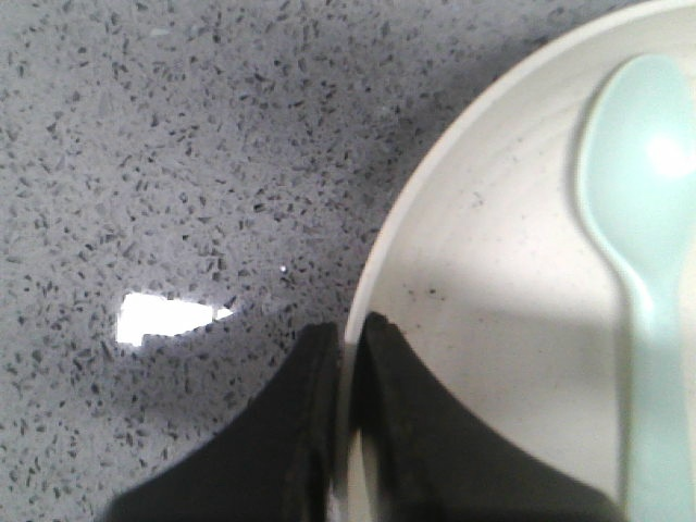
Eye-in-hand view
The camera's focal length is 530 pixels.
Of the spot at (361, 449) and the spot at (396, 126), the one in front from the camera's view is the spot at (361, 449).
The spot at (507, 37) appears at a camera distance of 5.8 inches.
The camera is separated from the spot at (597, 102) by 5.6 inches.
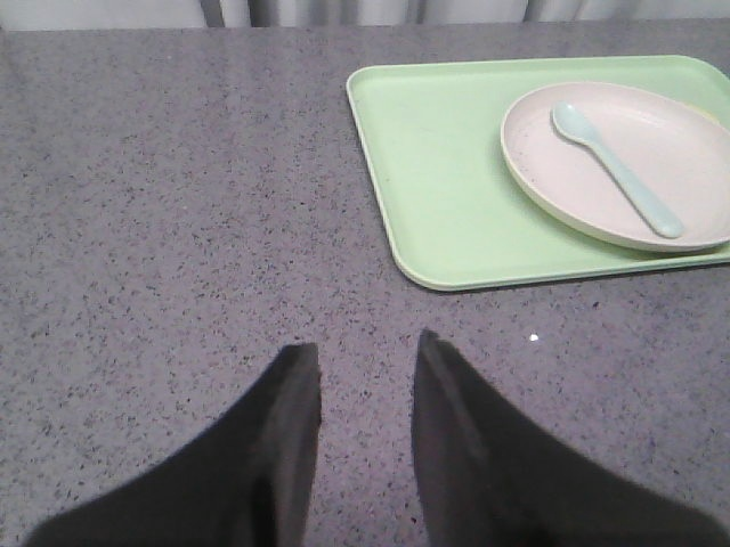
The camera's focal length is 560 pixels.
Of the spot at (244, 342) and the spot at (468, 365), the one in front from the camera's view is the spot at (468, 365).
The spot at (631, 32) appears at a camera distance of 24.9 inches.
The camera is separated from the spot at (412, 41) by 23.1 inches.
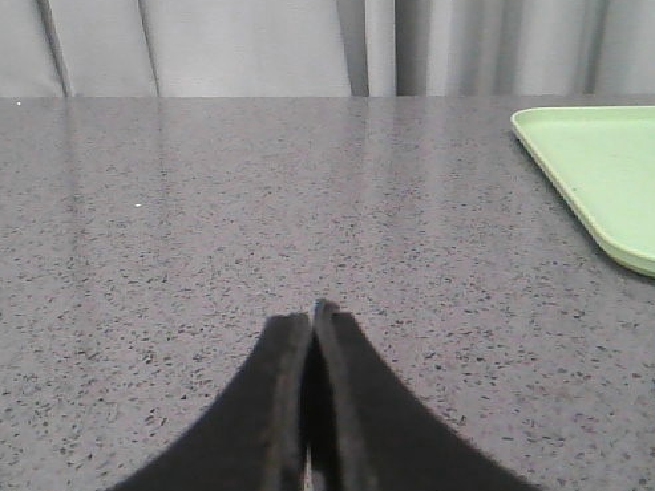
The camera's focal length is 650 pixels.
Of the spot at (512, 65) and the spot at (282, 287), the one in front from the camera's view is the spot at (282, 287).
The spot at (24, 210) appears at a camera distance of 15.5 inches.
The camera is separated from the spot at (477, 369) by 9.9 inches.
